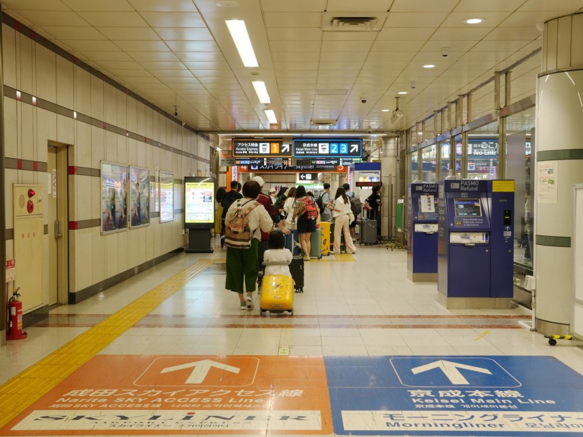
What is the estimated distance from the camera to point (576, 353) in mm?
4899

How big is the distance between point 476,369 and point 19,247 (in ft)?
15.4

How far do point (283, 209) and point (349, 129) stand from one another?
16.0ft

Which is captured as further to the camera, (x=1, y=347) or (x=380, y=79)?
(x=380, y=79)

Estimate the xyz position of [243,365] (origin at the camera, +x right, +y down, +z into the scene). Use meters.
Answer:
(-0.41, 1.25, 4.54)

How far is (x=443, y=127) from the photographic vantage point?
37.4 ft

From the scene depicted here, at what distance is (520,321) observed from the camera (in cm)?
608

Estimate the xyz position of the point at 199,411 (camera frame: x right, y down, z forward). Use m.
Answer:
(-0.62, 1.30, 3.59)

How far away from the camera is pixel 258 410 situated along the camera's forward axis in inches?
142

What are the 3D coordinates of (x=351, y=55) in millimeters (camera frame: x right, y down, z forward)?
(798, -2172, 7118)

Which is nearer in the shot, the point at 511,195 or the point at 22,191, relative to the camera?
the point at 22,191

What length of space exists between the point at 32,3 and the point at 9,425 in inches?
154

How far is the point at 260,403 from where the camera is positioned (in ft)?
12.2

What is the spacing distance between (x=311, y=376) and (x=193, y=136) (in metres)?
11.6

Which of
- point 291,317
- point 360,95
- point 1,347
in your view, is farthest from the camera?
point 360,95

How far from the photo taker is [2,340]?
17.4 feet

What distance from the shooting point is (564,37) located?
5424 mm

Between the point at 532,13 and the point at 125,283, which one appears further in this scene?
the point at 125,283

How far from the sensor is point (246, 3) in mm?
5226

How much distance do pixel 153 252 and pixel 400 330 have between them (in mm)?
6620

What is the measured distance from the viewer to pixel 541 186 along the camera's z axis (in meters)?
5.58

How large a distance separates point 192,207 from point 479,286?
816 centimetres

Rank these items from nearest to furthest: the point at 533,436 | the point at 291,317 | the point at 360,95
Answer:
the point at 533,436
the point at 291,317
the point at 360,95
